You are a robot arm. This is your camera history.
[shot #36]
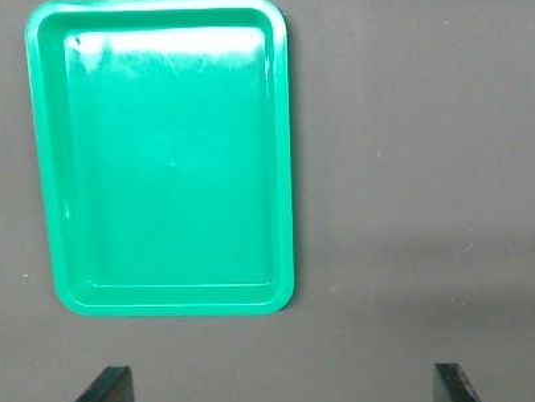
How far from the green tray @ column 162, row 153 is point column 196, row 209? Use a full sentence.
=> The estimated distance from the green tray @ column 162, row 153 to point column 196, row 209 is 7.2 centimeters.
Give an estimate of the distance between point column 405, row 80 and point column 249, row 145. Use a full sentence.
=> Point column 405, row 80 and point column 249, row 145 are 18.0 centimeters apart.
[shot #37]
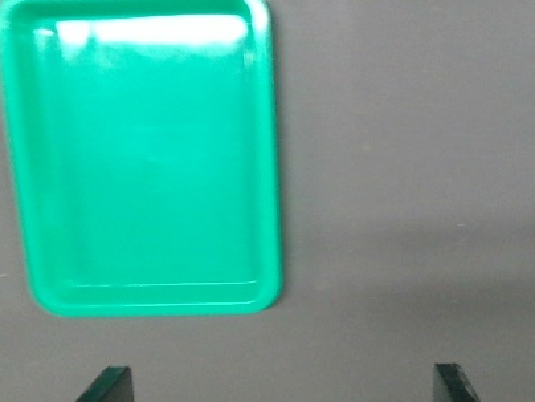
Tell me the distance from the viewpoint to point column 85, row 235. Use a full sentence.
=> Seen from the camera, point column 85, row 235 lies at a depth of 57.7 centimeters.
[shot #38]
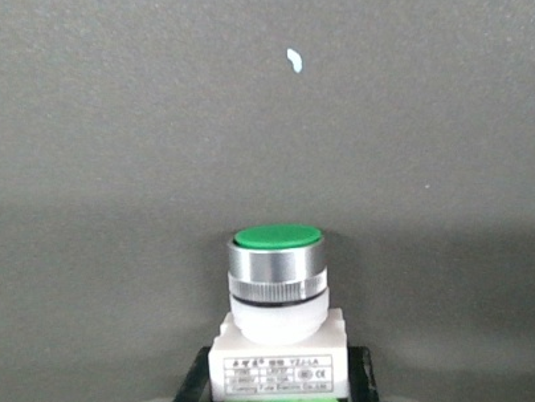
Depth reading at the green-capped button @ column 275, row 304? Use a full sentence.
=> From the lens, the green-capped button @ column 275, row 304 is about 13.7 centimeters away.
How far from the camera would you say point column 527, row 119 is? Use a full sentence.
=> The distance from the camera to point column 527, row 119 is 14.7 centimeters.
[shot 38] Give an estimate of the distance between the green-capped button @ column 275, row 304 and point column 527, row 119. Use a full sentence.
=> As the crow flies, the green-capped button @ column 275, row 304 to point column 527, row 119 is 9.2 centimeters.
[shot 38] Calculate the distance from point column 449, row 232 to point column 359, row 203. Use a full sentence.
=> distance from point column 449, row 232 to point column 359, row 203 is roughly 3.0 centimeters
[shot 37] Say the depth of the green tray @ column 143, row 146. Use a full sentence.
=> The green tray @ column 143, row 146 sits 55.1 centimeters from the camera.
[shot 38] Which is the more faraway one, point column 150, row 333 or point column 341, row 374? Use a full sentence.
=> Between point column 150, row 333 and point column 341, row 374, the greater distance from the camera belongs to point column 150, row 333.
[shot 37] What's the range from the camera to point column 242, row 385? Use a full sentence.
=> The distance between the lens and point column 242, row 385 is 59.9 centimeters.
